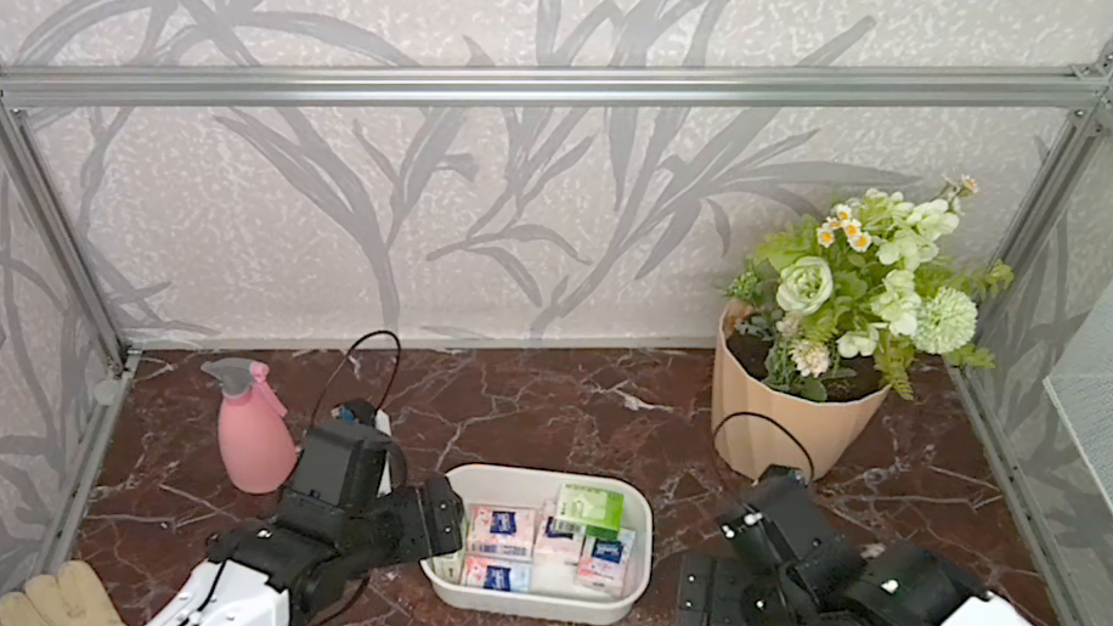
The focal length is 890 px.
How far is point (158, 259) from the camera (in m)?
1.156
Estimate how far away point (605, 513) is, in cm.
99.4
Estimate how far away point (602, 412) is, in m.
1.165
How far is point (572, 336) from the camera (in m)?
1.264
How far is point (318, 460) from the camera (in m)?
0.649
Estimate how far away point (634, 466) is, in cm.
110.3
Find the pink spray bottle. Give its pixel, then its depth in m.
(258, 452), 1.047 m
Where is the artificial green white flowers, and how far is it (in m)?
(830, 291), 0.897 m
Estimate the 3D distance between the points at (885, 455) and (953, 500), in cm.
9.3
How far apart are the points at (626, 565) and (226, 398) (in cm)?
47.9
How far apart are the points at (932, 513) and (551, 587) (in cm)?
46.7
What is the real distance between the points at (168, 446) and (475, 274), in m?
0.451
